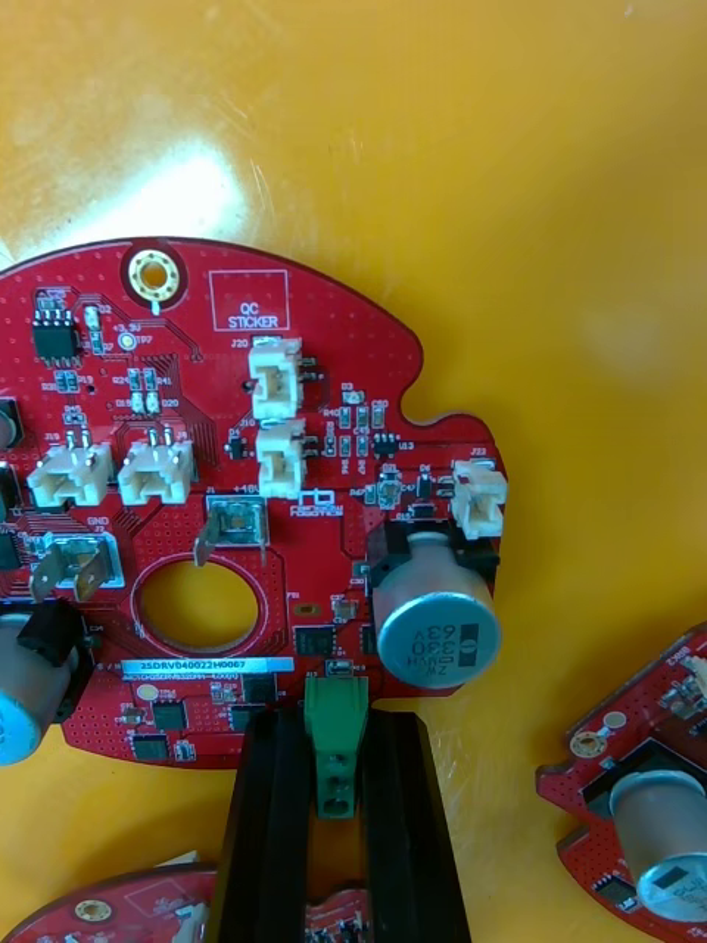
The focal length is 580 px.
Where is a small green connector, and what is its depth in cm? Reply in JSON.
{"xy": [336, 705], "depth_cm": 9.1}
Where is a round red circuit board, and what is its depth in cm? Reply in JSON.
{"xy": [221, 486], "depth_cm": 8.5}
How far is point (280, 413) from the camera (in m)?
0.076
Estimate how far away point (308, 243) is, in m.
0.082
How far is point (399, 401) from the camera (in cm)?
8.1
